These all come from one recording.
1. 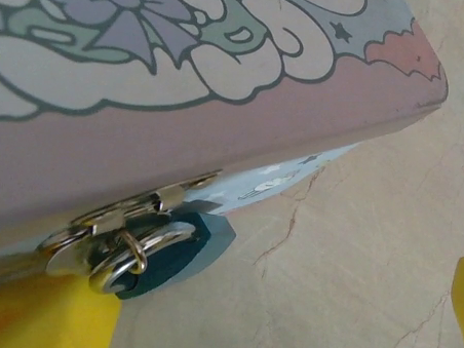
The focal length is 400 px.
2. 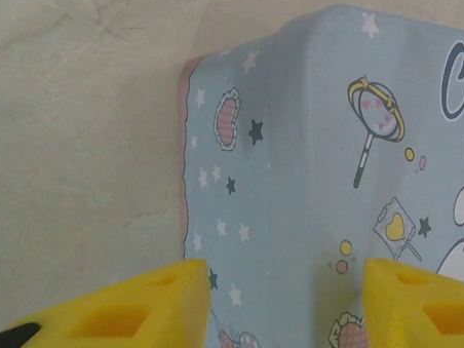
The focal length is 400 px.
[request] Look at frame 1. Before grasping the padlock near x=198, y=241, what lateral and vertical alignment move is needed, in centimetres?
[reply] 1.8 cm left, then 1.5 cm up
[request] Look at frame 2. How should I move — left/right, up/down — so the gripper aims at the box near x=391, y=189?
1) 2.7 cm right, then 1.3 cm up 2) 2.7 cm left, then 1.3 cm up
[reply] 1) 2.7 cm right, then 1.3 cm up
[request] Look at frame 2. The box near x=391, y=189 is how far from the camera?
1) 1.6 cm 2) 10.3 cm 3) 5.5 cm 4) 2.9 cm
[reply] 2) 10.3 cm
